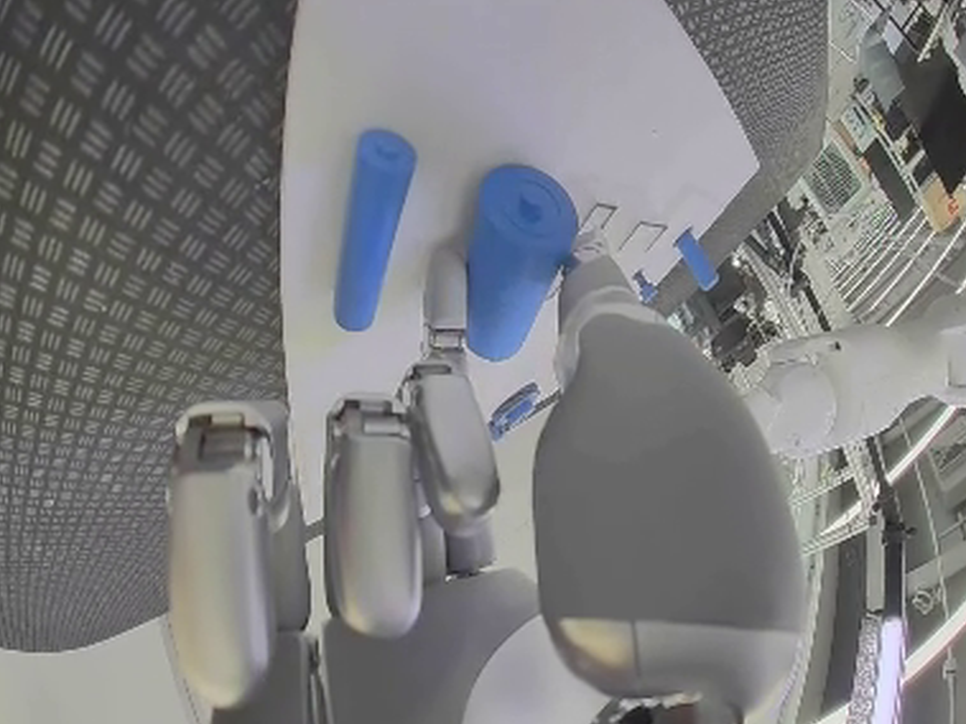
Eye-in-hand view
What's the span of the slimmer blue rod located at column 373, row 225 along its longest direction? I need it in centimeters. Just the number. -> 4.8
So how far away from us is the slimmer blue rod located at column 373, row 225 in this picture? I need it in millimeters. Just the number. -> 78
